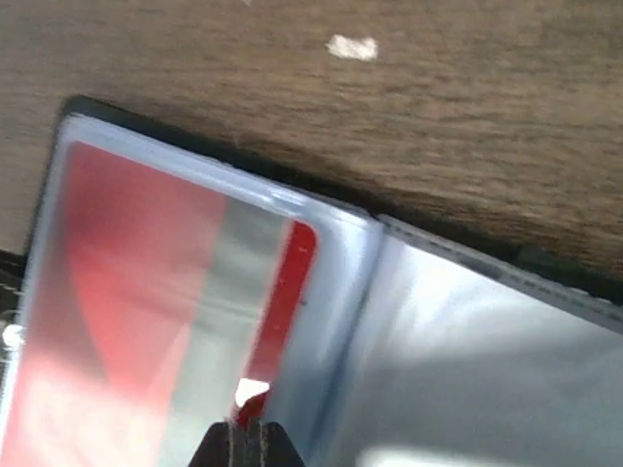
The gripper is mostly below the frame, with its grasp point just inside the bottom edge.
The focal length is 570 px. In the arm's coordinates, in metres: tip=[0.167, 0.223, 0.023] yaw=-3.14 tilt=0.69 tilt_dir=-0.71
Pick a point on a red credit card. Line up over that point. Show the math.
Red credit card: pixel (166, 290)
Where the gripper would land: (283, 435)
Offset right in the picture ≈ -0.015 m
Offset up in the picture ≈ 0.028 m
Picture right, in the arm's axes = (cos(yaw), sin(yaw)) = (cos(-3.14), sin(-3.14)) = (-1.000, -0.002)
Picture up, in the arm's axes = (-sin(yaw), cos(yaw)) = (0.002, -1.000)
Move = offset right × picture right + offset up × picture up = -0.015 × (-1.000, -0.002) + 0.028 × (0.002, -1.000) = (0.015, -0.028) m
Target = tip + move = (0.167, 0.223) + (0.015, -0.028) = (0.182, 0.195) m
Distance to move = √(0.015² + (-0.028)²) = 0.032 m
Lined up before moving (within 0.02 m)? 0.032 ≥ 0.02, so no
